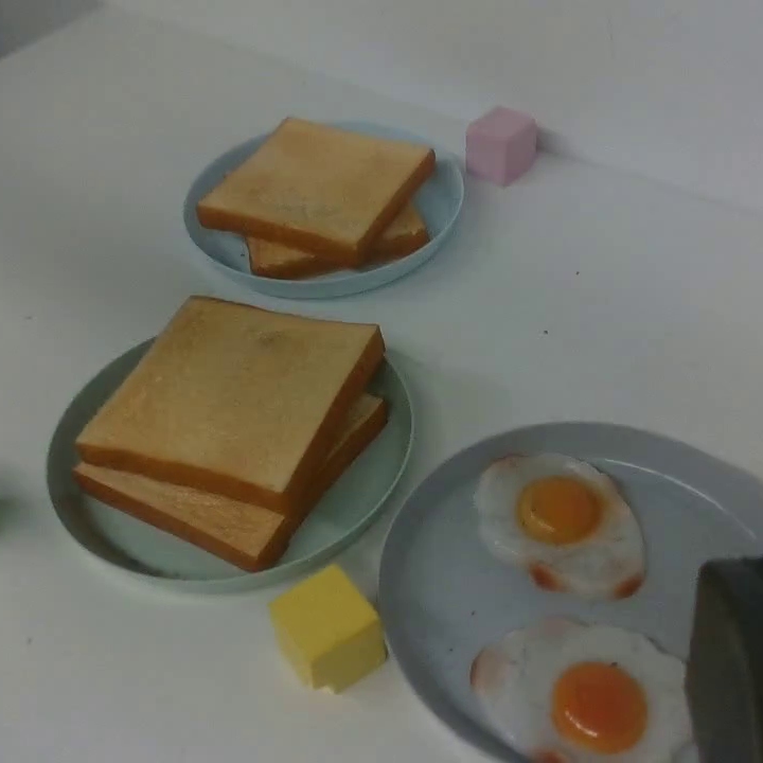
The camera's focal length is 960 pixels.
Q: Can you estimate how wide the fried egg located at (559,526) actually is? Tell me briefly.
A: Something like 2.9 inches.
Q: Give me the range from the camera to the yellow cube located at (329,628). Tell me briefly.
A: 15.2 inches from the camera.
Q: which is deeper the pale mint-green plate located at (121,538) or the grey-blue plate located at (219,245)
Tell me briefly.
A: My answer is the grey-blue plate.
